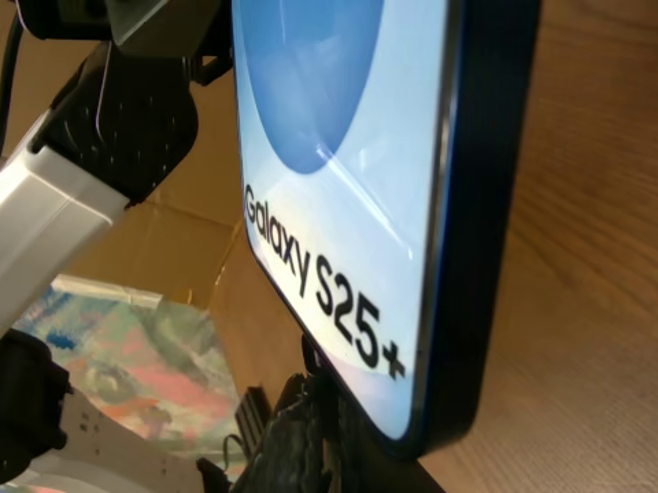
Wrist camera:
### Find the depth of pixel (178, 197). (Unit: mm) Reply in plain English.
Relative to the camera, pixel (178, 197) sits at a depth of 910 millimetres.

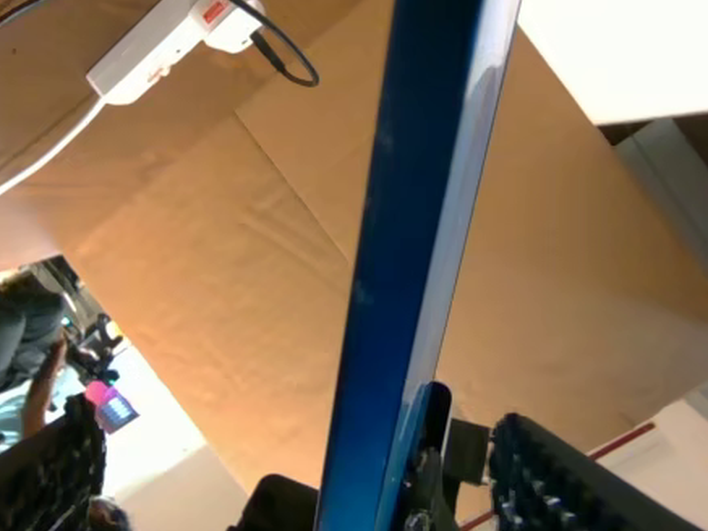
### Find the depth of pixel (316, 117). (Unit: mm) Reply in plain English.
Relative to the camera, pixel (316, 117) sits at a depth of 837 millimetres.

